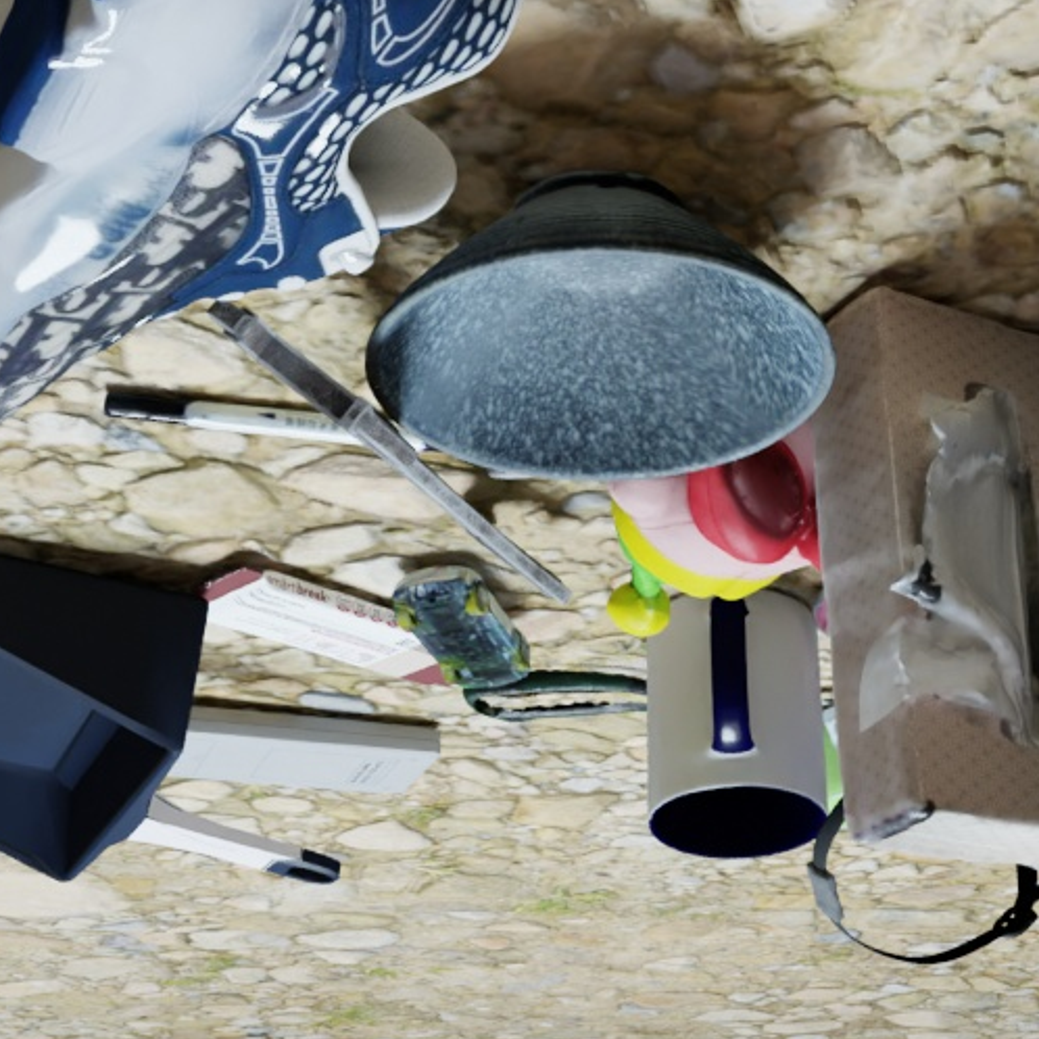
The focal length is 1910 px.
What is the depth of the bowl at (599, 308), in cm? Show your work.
Edge pixels: (365, 349), (833, 349)
True span parallel to the image plane ≈ 14.0 cm
Apparent span = 833 - 365 = 468 px
Distance from the camera = focal length * true span / apparent span = 1910 * 14.0 / 468 = 57.1 cm
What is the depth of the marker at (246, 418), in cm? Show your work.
Edge pixels: (103, 399), (347, 429)
True span parallel to the image plane ≈ 8.8 cm
Apparent span = sqrt((347 - 103)^2 + (429 - 399)^2) = 246 px
Distance from the camera = focal length * true span / apparent span = 1910 * 8.8 / 246 = 68.3 cm
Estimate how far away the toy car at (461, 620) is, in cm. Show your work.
Edge pixels: (419, 568), (500, 687)
True span parallel to the image plane ≈ 6.3 cm
Apparent span = sqrt((500 - 419)^2 + (687 - 568)^2) = 144 px
Distance from the camera = focal length * true span / apparent span = 1910 * 6.3 / 144 = 83.6 cm
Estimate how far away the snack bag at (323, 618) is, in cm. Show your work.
Edge pixels: (203, 587), (435, 661)
True span parallel to the image plane ≈ 10.9 cm
Apparent span = sqrt((435 - 203)^2 + (661 - 587)^2) = 244 px
Distance from the camera = focal length * true span / apparent span = 1910 * 10.9 / 244 = 85.3 cm
